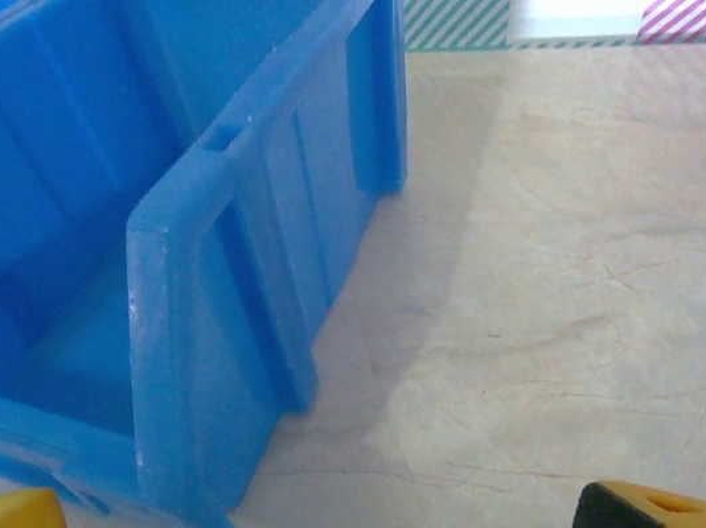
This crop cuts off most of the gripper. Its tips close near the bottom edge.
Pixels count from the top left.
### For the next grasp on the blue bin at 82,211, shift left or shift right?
left

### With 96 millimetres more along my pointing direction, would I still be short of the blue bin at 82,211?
yes

